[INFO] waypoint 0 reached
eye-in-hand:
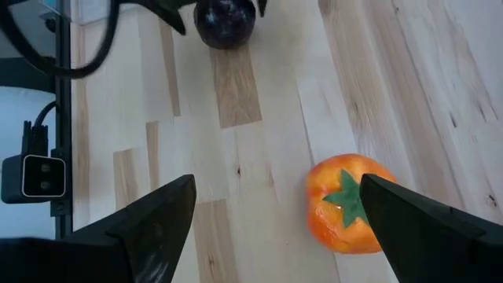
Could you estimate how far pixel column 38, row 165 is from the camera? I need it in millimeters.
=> Approx. 258mm
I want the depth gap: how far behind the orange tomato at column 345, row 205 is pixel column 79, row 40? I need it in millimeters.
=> Approx. 147mm
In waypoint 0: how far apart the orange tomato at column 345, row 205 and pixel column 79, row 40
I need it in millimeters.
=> Approx. 376mm
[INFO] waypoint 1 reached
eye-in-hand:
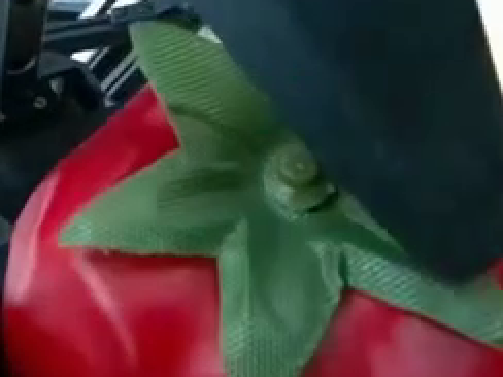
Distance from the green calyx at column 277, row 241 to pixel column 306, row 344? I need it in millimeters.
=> Approx. 10mm
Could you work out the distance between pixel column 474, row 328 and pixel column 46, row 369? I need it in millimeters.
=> Approx. 42mm
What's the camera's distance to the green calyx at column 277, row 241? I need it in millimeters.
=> Approx. 66mm
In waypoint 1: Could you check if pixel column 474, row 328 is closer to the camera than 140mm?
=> Yes
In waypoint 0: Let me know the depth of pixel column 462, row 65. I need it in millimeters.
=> Approx. 250mm
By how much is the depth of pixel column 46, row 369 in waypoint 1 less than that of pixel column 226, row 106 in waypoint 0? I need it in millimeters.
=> 212mm
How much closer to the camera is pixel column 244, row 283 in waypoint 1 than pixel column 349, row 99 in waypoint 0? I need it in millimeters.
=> 198mm
